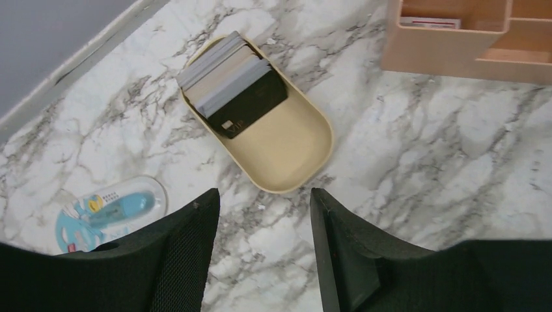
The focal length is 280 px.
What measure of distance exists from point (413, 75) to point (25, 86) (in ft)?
1.72

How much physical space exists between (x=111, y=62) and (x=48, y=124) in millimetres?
129

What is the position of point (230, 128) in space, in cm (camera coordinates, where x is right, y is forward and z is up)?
(-5.6, 32.5, 3.6)

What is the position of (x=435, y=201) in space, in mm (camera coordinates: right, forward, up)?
(167, 299, -45)

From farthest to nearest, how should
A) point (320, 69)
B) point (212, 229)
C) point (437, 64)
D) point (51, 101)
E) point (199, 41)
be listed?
point (51, 101)
point (199, 41)
point (320, 69)
point (437, 64)
point (212, 229)

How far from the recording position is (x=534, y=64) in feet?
0.85

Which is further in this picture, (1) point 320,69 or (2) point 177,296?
(1) point 320,69

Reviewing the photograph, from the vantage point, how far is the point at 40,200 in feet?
1.28

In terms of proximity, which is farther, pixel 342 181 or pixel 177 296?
pixel 342 181

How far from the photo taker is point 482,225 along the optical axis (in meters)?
0.29

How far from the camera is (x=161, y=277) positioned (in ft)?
0.25

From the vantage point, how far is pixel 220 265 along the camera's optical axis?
334 millimetres

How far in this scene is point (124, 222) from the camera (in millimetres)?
358

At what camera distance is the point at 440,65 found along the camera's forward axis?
0.29m

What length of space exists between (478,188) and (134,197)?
0.39m

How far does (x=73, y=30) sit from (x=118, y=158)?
184 mm

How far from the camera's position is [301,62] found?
34.1 centimetres

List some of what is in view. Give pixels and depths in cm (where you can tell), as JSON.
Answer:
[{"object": "gold rounded tin", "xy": [286, 146], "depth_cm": 33.3}, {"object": "blue-and-clear blister pack", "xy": [107, 211]}]
